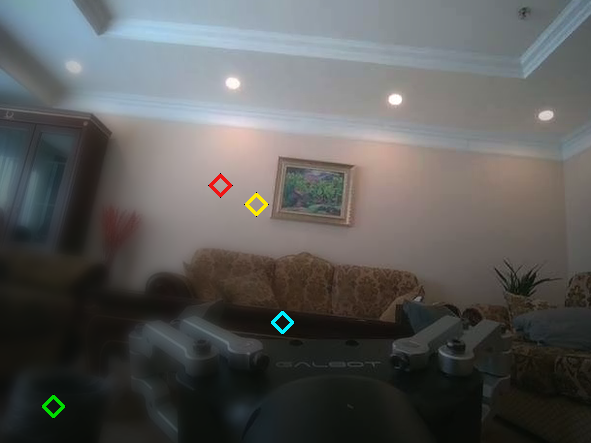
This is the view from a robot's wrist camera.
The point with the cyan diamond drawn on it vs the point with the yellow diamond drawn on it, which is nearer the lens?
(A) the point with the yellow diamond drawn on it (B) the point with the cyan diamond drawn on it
B
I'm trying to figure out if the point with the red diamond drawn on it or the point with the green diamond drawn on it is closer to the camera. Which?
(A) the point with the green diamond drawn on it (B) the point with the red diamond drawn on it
A
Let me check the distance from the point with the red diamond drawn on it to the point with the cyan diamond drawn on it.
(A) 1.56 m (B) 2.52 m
B
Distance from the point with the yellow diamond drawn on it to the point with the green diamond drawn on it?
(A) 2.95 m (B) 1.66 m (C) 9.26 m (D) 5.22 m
A
